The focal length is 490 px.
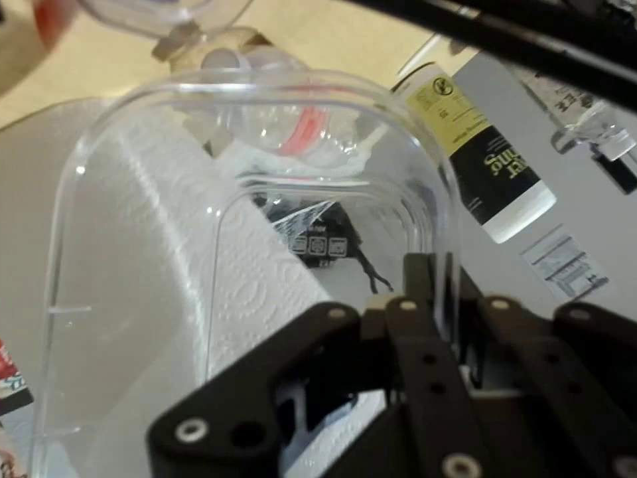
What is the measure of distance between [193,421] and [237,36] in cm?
27.5

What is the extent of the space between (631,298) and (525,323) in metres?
2.475

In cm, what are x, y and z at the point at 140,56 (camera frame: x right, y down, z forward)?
(-9.8, -10.1, 27.5)

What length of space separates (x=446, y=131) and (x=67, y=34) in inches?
15.77

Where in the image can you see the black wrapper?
(320,229)

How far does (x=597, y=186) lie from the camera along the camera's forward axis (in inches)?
82.54

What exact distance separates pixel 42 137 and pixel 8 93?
0.027m

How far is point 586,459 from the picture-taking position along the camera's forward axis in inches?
2.67

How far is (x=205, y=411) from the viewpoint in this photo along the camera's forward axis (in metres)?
0.088

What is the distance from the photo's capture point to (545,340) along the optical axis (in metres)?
0.099

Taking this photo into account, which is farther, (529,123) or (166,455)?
(529,123)

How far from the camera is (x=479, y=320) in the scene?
0.402 feet

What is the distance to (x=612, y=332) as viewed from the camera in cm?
10.7

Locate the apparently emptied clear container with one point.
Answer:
(182, 198)

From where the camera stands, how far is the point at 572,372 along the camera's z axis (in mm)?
88

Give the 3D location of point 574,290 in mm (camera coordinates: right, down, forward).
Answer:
(1230, 247, 2271)

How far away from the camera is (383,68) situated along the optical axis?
487 mm

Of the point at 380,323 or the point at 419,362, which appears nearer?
the point at 419,362
